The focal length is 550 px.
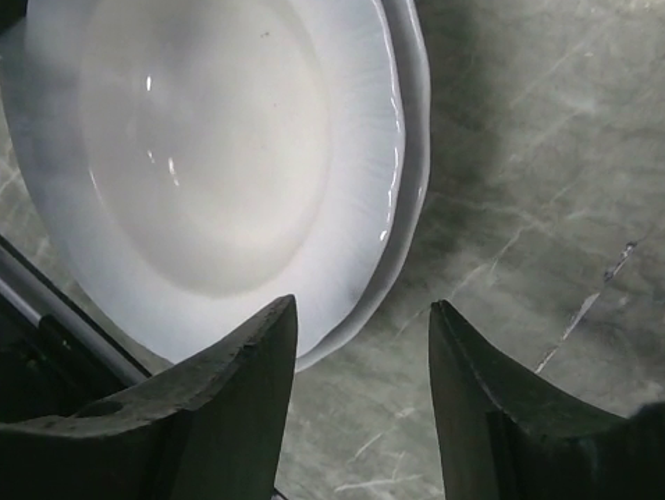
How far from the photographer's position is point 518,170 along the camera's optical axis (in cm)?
18.1

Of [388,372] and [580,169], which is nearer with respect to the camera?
[580,169]

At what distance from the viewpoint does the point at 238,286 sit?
226 millimetres

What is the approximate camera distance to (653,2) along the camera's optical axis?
0.484 feet

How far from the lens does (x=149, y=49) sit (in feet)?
0.742

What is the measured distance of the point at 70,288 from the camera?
350 mm

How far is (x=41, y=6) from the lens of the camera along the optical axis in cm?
22.7

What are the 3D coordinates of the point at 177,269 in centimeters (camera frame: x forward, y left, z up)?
(24.0, 6.6, -0.8)

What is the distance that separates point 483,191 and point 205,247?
119 mm

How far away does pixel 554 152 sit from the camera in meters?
0.173

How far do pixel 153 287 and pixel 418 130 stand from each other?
0.143 m

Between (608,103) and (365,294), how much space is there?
0.097 m

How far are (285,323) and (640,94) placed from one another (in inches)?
4.87

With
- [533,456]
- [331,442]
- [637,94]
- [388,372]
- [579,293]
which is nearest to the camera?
[533,456]

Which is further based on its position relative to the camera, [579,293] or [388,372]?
[388,372]

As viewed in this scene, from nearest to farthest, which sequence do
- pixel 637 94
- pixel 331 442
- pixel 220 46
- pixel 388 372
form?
pixel 637 94 < pixel 220 46 < pixel 388 372 < pixel 331 442

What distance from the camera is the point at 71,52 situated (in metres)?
0.231

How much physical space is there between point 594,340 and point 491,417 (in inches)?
5.23

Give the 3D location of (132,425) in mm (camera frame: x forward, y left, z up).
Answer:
(67, 23, -21)

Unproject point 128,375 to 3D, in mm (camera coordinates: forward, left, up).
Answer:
(345, 124, -76)

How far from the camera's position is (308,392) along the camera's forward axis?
26.3 cm

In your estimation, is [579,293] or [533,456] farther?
[579,293]

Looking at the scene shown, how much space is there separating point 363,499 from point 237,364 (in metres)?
0.195
